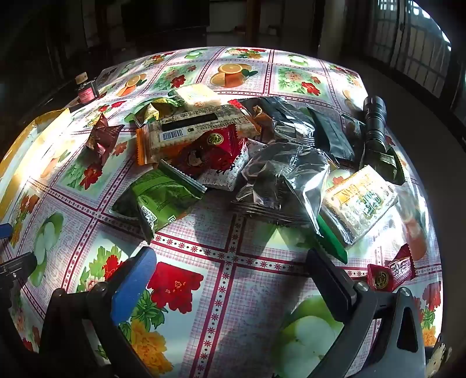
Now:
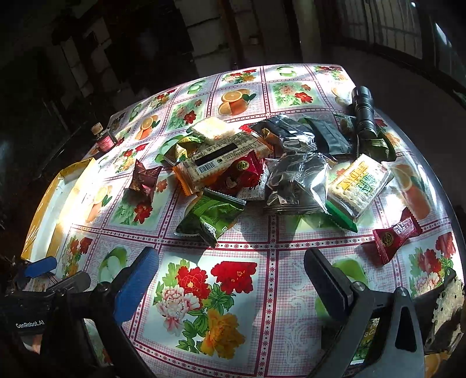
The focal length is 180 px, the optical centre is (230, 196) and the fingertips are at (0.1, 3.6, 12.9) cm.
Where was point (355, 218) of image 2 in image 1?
[349, 245]
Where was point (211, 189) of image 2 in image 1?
[168, 163]
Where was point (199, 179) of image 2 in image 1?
[158, 147]
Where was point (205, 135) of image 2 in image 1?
[185, 100]
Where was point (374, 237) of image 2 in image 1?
[366, 274]
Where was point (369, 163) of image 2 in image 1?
[374, 179]
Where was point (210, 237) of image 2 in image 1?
[147, 227]
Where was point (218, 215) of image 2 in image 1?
[166, 198]
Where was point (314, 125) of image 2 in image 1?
[317, 118]
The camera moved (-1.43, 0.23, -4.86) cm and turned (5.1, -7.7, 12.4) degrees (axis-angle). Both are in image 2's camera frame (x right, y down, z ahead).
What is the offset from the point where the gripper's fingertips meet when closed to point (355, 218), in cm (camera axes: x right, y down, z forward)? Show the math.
In image 1: (349, 245)
Lens distortion: large, but it mostly cancels out here
Without the rotation = (349, 245) rotated by (-5.1, 7.7, -12.4) degrees = (402, 236)
Shift in x = 402 - 355 = 47 px
Pixels from centre = 402 - 230 = 172 px
Depth = (focal length × move right - pixels from centre × move ahead) / shift = (180 × (-1.43) - 172 × (-4.86)) / 47 = (-257.4 - (-835.92)) / 47 = 578.52 / 47 = 12.3 cm
Right of the camera ≈ 10.4 cm
Down from the camera ≈ 1.8 cm
Offset = (right, down, depth) - fingertips = (10.4, 1.8, 12.3) - (0.1, 3.6, 12.9) = (10.3, -1.8, -0.6) cm
Between the fingers? no
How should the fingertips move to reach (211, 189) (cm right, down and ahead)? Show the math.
In image 1: (168, 163)
Lens distortion: too large to triangulate
Estimated depth ≈ 20.9 cm
Right of the camera = (x - centre x) × depth / focal length = (211 - 230) × 20.9 / 180 = -2.2 cm
Down from the camera = (y - centre y) × depth / focal length = (189 - 196) × 20.9 / 180 = -0.8 cm
Offset = (right, down, depth) - fingertips = (-2.2, -0.8, 20.9) - (0.1, 3.6, 12.9) = (-2.3, -4.4, 8.0) cm
Between the fingers? no
